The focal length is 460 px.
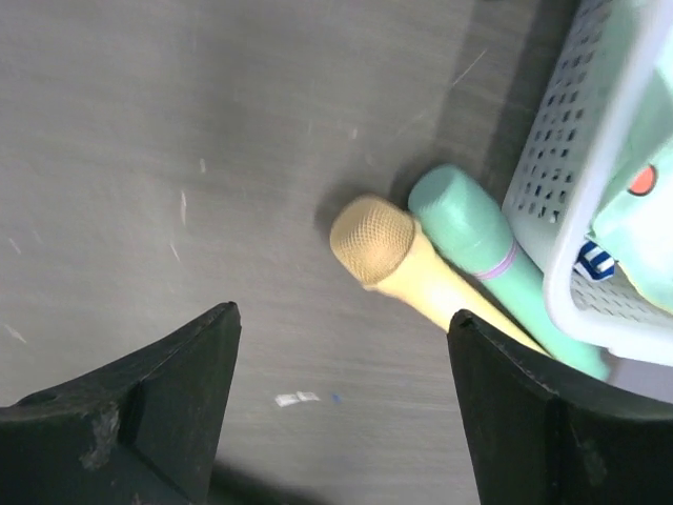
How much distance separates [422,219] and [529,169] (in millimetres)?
76

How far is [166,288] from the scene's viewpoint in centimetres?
26.4

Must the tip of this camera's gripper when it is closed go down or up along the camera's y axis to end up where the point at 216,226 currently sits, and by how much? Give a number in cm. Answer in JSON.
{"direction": "up", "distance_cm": 3.4}

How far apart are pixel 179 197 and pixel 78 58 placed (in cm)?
7.8

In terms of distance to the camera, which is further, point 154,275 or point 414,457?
point 414,457

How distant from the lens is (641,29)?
179mm

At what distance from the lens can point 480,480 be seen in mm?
112

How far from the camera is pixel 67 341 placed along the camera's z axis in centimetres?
25.9

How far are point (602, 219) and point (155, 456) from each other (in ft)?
0.732

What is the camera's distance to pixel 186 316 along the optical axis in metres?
0.272

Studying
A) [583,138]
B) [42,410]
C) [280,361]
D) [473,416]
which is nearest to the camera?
[42,410]

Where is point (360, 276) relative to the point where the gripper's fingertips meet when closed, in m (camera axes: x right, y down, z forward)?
(0.012, -0.006, 0.108)

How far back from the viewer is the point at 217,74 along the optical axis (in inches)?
9.25

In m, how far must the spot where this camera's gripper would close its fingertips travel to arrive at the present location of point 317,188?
0.132

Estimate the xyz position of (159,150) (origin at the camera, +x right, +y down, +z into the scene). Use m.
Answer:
(-0.092, -0.053, 0.239)

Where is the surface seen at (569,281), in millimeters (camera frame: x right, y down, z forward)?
(107, 13, 205)

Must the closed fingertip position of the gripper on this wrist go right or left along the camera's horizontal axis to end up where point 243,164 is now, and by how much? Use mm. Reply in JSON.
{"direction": "left", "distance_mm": 53}

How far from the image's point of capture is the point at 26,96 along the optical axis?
21.7 cm

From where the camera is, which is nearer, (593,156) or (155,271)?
(593,156)

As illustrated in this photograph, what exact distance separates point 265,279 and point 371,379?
110 millimetres

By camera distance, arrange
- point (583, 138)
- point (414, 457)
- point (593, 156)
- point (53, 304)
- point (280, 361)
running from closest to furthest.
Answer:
1. point (593, 156)
2. point (583, 138)
3. point (53, 304)
4. point (280, 361)
5. point (414, 457)

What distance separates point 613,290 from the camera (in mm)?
259

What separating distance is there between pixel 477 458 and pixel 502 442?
0.021 m

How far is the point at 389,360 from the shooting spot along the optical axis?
32.2 cm

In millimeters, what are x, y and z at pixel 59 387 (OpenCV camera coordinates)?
(-49, 24, 80)

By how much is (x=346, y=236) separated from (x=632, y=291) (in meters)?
0.180

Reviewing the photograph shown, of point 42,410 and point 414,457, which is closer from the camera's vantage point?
point 42,410
